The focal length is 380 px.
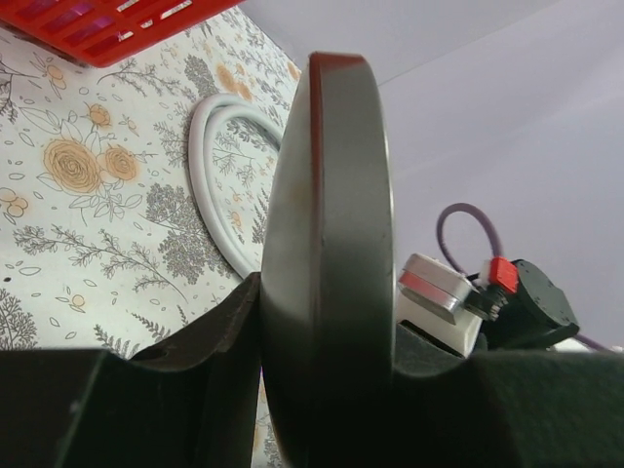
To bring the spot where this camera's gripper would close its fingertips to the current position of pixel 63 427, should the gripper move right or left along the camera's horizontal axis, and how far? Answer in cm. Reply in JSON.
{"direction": "left", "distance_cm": 1.8}

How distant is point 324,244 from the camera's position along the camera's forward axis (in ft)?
0.216

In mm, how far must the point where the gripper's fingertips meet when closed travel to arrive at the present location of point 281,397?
69

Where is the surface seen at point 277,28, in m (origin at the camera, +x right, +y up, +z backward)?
(-0.050, 0.391, -0.712)

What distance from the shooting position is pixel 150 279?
0.286 metres

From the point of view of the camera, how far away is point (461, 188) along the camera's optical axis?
2.844 ft

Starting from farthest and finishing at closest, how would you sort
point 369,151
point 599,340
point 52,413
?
point 599,340
point 369,151
point 52,413

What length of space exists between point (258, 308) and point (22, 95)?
23.8 cm

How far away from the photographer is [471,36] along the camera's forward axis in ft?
2.855

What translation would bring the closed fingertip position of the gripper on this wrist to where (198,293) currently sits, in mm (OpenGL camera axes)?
(-89, -30, -178)

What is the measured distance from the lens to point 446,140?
0.892 metres

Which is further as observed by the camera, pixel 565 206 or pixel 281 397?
pixel 565 206

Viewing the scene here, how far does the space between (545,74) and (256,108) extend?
675 mm

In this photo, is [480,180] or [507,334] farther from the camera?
[480,180]

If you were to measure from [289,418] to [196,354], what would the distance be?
0.078 feet

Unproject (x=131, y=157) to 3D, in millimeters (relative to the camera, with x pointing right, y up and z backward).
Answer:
(-140, 65, -307)

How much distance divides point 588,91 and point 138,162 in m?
0.882

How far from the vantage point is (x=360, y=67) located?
86 millimetres

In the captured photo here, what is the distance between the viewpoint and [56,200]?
239 mm

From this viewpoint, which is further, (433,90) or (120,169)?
(433,90)

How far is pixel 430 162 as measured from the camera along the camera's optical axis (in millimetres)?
903

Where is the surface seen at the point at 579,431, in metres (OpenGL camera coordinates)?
(0.022, -0.015, -0.030)

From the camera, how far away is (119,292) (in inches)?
10.19

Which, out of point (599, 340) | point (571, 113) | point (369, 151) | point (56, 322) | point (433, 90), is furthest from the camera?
point (433, 90)

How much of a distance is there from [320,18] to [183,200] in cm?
54.9

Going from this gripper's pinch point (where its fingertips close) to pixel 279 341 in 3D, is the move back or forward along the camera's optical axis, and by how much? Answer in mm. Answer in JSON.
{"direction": "back", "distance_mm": 63}

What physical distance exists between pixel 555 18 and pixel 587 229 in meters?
0.458
